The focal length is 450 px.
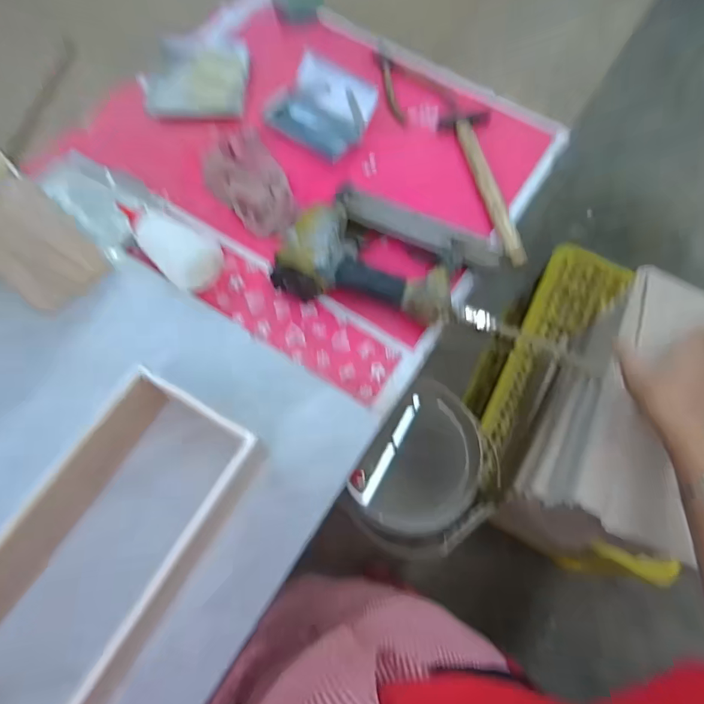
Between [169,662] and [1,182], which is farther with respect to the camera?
[1,182]

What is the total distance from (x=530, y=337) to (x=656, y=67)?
3.606ft

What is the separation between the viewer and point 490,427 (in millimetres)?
866

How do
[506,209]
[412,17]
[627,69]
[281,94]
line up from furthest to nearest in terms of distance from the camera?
1. [627,69]
2. [412,17]
3. [281,94]
4. [506,209]

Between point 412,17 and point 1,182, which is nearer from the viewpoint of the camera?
point 1,182

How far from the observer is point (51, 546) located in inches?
15.27

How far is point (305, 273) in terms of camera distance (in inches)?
18.66

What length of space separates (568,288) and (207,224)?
0.791 meters

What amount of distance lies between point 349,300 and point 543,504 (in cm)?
35.8

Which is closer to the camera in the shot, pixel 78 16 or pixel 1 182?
pixel 1 182

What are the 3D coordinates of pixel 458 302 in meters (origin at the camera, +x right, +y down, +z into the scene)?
(0.126, -0.059, 0.530)

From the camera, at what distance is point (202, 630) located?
394 millimetres

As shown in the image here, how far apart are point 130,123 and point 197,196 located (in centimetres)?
16.9

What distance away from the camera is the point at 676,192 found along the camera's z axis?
1468mm

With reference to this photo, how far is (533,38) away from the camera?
721mm

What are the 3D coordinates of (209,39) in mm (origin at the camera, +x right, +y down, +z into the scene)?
(-212, -465, 665)

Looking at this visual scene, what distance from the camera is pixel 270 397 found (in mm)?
472

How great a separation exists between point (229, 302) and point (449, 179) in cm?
33.0

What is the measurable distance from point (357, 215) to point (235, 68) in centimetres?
30.7

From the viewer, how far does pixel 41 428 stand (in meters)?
0.712

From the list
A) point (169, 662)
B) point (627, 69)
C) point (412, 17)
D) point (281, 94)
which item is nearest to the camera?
point (169, 662)

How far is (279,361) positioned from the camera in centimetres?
49.3

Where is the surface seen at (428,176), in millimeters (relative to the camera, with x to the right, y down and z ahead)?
(103, -235, 598)
